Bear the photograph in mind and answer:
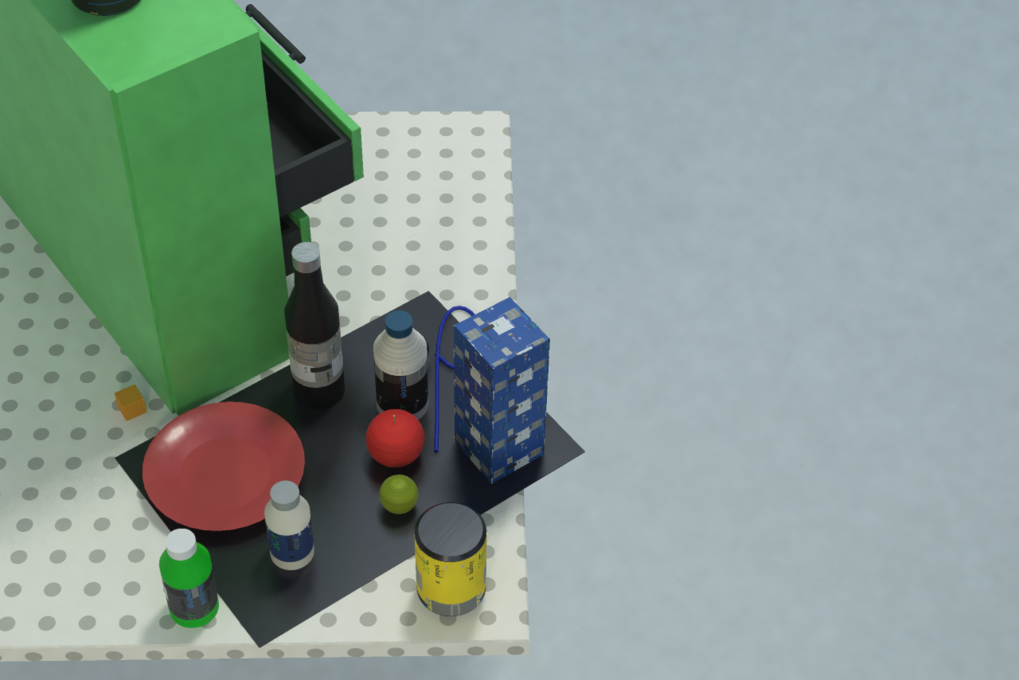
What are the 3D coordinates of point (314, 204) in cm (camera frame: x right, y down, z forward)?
(-24.9, -17.3, 231.6)

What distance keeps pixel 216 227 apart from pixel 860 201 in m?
1.869

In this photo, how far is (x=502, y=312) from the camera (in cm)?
192.8

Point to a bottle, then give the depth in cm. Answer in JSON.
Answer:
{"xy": [188, 580], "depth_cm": 183.7}

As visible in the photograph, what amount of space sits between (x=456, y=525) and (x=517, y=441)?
17.6cm

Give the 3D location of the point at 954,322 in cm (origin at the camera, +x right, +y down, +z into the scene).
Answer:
(81.0, -3.3, 330.2)

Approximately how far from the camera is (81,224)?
2.037 metres

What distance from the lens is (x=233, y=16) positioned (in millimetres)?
1795

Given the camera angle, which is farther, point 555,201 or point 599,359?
point 555,201

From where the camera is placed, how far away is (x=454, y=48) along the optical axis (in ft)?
12.402

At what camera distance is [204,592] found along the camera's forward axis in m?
1.865

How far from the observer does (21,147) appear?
2.109 metres

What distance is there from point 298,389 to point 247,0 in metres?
1.982

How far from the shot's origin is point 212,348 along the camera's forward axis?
204.5 centimetres

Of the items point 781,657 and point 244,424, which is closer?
point 244,424

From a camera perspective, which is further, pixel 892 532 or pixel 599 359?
pixel 599 359

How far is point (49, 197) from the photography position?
2.104 meters

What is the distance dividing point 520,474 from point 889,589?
1.095m
